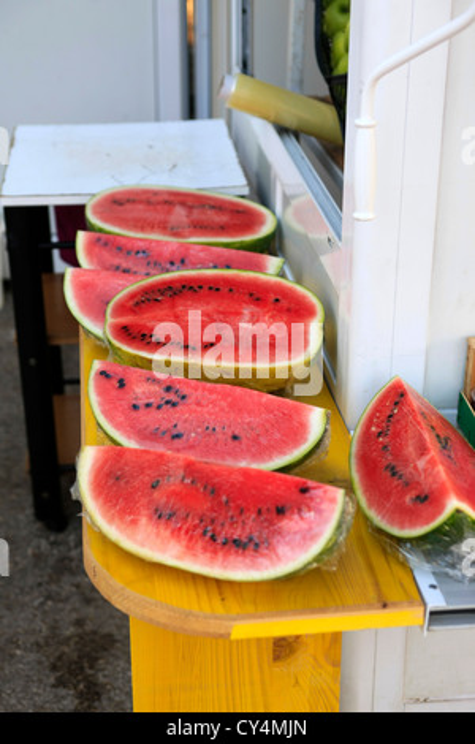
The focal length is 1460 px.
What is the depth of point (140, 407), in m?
2.030
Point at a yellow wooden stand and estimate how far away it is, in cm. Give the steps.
Position in the image: (249, 619)
Edge pixels: (97, 588), (420, 622)
Size in the image = √((420 - 97)² + (622 - 588)²) = 325 px
Physical size ≈ 40.0 cm
Distance from the camera = focal length · physical size / size in the image = 1460 · 40.0 / 325 = 179.7 cm
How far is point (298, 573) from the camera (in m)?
1.742
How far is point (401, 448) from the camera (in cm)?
191.4
